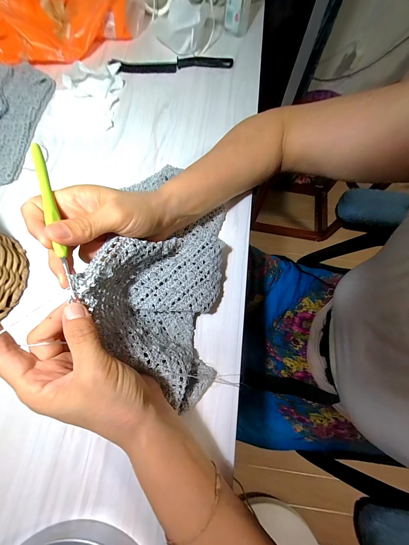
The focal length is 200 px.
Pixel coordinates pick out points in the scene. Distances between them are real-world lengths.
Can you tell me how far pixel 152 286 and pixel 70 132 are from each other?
0.322m

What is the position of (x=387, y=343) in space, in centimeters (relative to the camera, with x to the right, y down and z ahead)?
(19.4, 7.9, 21.7)

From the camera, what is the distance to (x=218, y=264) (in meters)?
0.246

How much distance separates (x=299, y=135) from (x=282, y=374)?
419mm

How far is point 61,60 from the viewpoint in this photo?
398 millimetres

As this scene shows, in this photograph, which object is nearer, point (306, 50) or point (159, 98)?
point (159, 98)

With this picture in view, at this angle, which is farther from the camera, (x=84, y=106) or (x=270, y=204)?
(x=270, y=204)

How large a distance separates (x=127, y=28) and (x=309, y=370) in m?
0.734

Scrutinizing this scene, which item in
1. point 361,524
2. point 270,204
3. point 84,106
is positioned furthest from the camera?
point 270,204

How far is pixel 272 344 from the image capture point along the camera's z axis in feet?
1.452

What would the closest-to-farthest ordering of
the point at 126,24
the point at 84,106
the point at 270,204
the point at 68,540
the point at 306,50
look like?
the point at 68,540 < the point at 84,106 < the point at 126,24 < the point at 306,50 < the point at 270,204

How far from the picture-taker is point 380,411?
8.35 inches

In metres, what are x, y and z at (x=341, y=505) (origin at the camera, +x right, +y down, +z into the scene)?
(0.563, 0.975, 0.770)

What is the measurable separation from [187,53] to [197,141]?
0.213 metres

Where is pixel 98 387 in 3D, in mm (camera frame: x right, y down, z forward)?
(-68, 74, 121)

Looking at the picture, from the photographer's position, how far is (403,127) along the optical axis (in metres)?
0.192

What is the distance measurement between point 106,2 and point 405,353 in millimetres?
672

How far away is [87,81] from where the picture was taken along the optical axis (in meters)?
0.383

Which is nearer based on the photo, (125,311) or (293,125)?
(125,311)

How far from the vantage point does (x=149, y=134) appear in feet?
1.173

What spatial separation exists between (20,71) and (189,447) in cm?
63.5

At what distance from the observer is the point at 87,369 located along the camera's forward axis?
4.83 inches

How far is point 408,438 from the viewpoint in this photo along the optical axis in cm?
18.0
